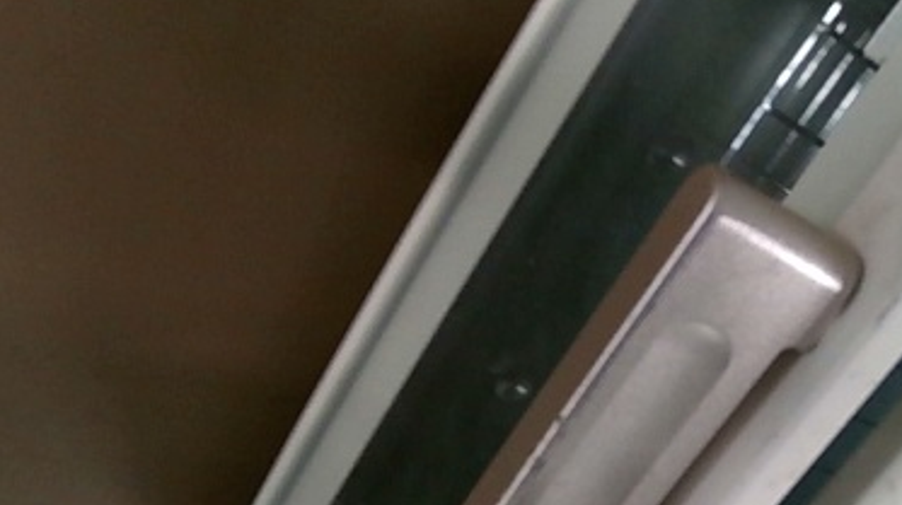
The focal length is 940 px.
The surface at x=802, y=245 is 18.4 centimeters above the work surface.
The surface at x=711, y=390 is 18.6 centimeters above the work surface.
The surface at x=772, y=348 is 18.7 centimeters above the work surface.
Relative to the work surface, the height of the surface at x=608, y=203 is 7.3 centimeters.
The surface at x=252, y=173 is 0.0 centimeters above the work surface.
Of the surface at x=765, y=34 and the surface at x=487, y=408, the surface at x=487, y=408 is lower.
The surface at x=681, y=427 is 18.6 centimeters above the work surface.
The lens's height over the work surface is 27.0 centimeters.
